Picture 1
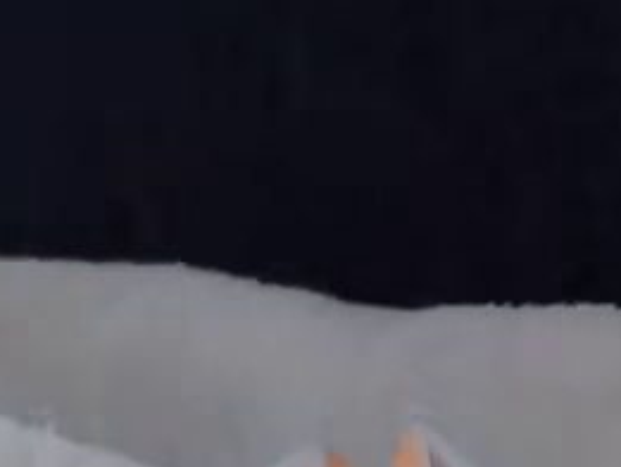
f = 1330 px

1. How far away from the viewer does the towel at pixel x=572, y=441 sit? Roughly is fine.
Approx. 8 inches.
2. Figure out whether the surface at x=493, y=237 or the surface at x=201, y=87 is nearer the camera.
The surface at x=493, y=237.
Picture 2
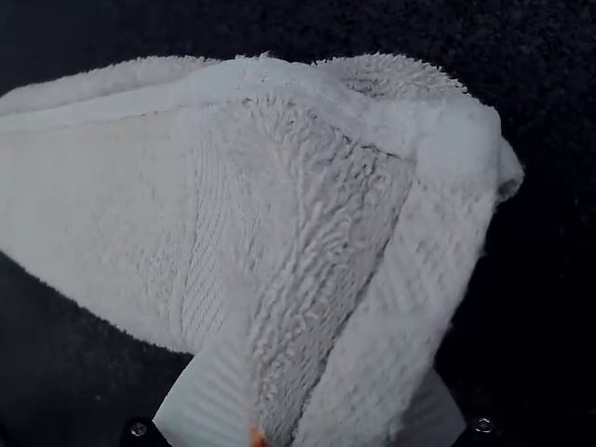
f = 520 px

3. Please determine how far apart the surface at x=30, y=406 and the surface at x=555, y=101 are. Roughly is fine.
Approx. 14 inches.
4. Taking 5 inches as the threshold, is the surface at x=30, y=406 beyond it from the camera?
Yes.
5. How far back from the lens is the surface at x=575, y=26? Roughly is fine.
Approx. 4 inches.
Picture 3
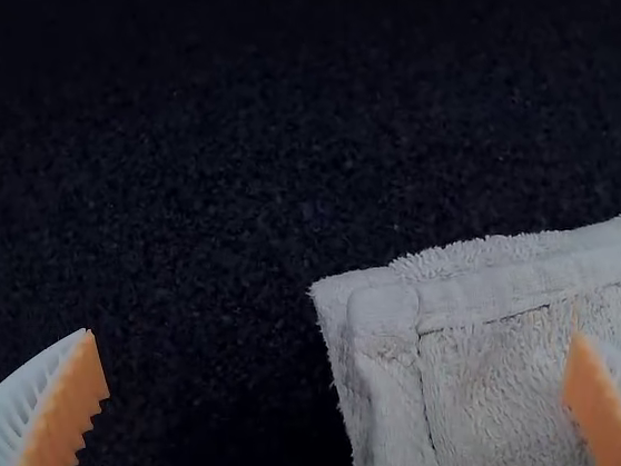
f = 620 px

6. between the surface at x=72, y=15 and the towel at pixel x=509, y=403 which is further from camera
The surface at x=72, y=15.
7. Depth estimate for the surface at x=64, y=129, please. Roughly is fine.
Approx. 7 inches.
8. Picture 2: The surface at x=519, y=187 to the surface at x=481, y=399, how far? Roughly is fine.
Approx. 2 inches.
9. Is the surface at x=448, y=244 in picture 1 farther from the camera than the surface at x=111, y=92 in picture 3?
Yes.
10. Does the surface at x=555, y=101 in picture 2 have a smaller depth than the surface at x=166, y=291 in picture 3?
Yes.
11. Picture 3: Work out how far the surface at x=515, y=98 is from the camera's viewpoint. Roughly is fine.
Approx. 7 inches.
